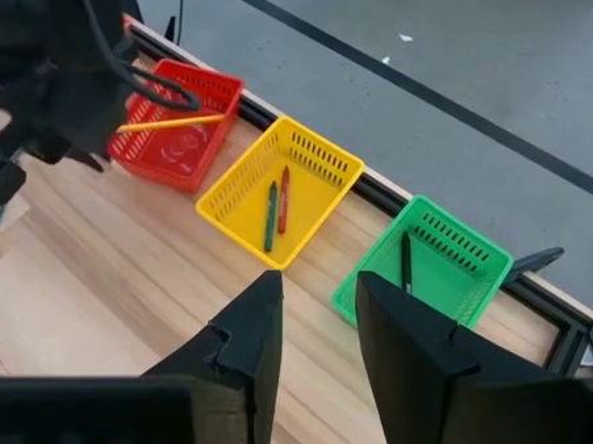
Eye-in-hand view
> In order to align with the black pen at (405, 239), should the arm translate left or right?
Right.
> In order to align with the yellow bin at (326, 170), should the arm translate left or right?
Right.
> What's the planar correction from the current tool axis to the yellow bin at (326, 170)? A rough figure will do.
0.04 m to the right / 0.07 m down.
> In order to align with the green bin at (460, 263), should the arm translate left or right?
Right.
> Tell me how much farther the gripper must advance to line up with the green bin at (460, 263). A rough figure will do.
Approx. 0.31 m.
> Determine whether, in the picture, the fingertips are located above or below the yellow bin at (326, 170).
Below.
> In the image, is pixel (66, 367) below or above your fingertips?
Below.
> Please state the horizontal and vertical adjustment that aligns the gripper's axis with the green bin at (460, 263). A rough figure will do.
0.18 m to the right / 0.15 m down.
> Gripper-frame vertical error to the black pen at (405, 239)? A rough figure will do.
0.14 m down.
